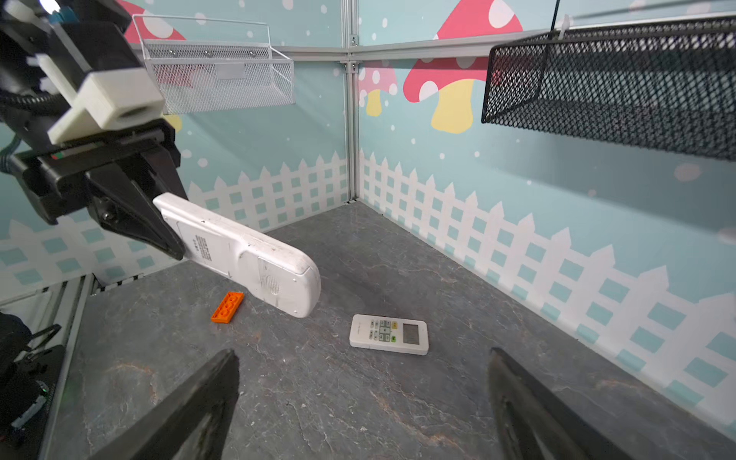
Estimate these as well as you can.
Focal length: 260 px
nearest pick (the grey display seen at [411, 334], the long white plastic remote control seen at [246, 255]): the long white plastic remote control
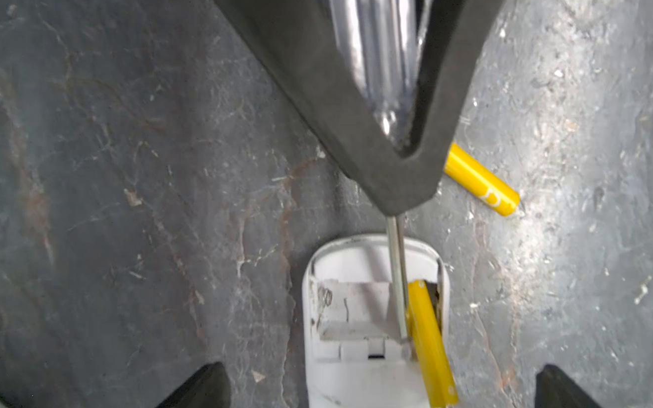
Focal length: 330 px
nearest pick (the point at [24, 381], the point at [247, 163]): the point at [247, 163]
